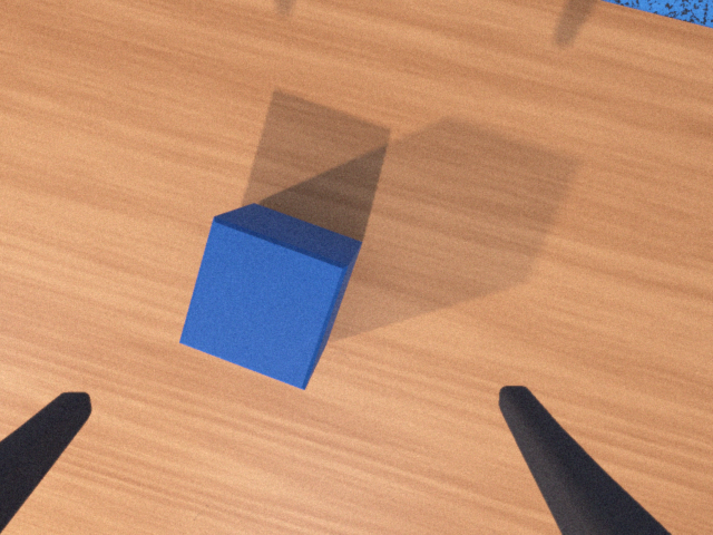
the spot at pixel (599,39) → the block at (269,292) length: 12.6 centimetres
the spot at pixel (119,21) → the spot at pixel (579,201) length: 16.5 centimetres
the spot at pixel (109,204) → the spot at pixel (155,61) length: 5.4 centimetres
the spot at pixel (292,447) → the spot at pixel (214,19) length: 15.7 centimetres
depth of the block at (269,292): 15.3 centimetres
